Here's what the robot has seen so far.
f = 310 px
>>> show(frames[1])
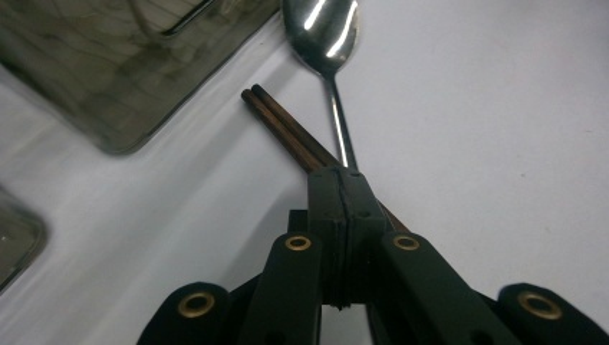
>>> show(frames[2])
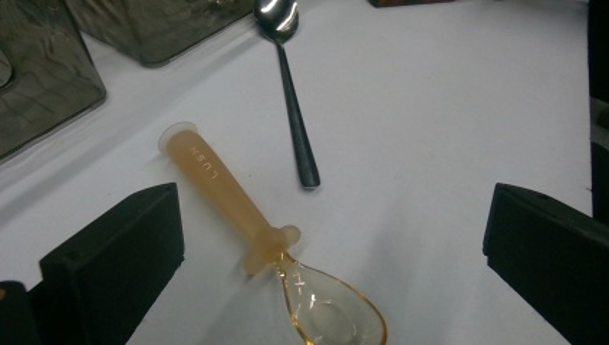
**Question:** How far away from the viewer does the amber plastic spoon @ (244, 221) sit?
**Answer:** 132 millimetres.

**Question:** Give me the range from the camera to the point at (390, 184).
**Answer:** 168 millimetres.

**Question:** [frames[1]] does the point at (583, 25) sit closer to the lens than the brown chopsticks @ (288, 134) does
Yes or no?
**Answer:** No.

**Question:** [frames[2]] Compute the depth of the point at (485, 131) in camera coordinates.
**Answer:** 205 millimetres.

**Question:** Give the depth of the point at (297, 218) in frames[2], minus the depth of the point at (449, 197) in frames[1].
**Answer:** 31 millimetres.

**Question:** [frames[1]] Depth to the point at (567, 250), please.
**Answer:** 111 millimetres.

